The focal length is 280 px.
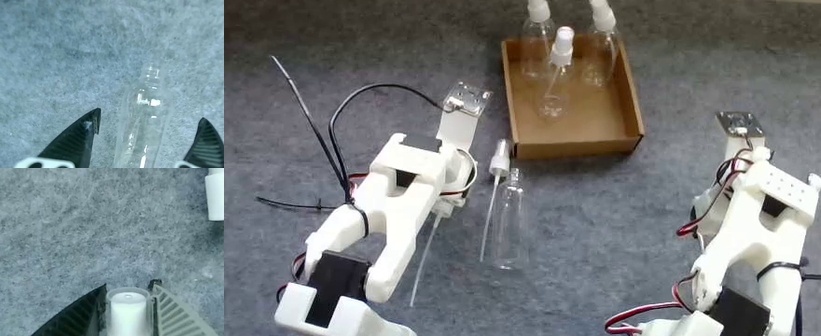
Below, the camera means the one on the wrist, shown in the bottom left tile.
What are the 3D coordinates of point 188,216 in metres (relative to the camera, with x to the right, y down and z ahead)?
(0.032, -0.015, 0.118)

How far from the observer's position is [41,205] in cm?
12.4

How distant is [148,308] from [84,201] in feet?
0.173

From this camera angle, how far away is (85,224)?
4.88 inches

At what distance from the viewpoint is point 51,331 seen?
10.3 cm

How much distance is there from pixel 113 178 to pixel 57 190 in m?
0.025

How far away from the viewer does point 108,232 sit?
12.4cm

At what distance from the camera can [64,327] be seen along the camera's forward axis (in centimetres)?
10.5

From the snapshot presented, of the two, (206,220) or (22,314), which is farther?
(22,314)

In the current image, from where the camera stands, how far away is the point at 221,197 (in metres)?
0.098

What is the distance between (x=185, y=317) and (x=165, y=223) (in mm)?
40

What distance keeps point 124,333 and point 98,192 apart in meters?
0.060

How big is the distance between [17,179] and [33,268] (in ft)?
0.131

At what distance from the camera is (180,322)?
0.331ft

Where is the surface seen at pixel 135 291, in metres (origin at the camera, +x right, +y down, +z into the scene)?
(0.010, 0.017, 0.124)

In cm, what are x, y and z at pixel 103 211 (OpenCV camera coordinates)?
(-0.4, -1.8, 12.2)

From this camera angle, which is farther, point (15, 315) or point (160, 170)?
point (15, 315)

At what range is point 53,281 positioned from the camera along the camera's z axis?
132mm

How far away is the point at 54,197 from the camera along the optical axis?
123 millimetres

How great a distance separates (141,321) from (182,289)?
0.025 m
